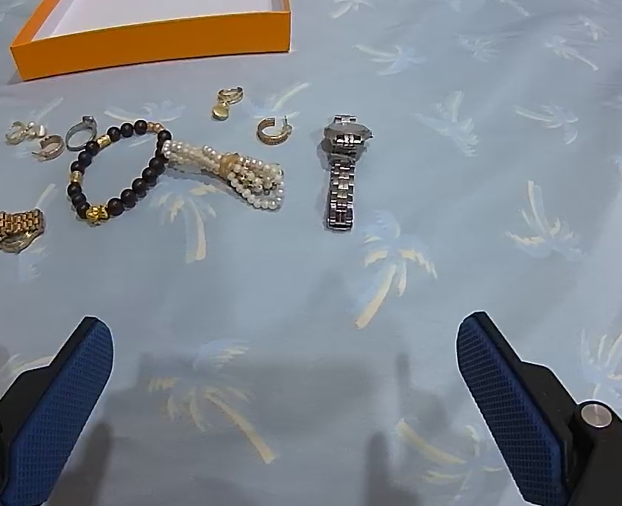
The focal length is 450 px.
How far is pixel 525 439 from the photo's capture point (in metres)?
0.078

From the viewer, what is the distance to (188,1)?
0.345 metres

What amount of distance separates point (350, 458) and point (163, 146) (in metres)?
0.175

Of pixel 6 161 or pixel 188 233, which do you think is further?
pixel 6 161

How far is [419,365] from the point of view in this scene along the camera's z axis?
17.6 cm

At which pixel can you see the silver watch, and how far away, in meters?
(341,176), 0.222 meters

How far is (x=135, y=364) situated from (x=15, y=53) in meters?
0.251

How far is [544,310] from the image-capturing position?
18.9 centimetres

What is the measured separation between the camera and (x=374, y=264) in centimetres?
20.3

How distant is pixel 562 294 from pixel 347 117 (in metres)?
0.151

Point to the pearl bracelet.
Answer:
(236,176)

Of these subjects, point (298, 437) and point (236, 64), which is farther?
point (236, 64)

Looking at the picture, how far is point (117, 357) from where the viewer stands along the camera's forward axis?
0.172 m

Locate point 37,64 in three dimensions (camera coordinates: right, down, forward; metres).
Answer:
(-0.199, -0.133, 0.268)

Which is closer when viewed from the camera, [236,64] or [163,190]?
[163,190]

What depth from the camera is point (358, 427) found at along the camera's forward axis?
0.162 meters

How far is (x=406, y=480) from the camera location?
0.491 feet

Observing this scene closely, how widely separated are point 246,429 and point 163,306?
0.064 meters

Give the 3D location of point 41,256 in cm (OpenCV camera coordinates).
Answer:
(-13.2, 0.5, 19.7)
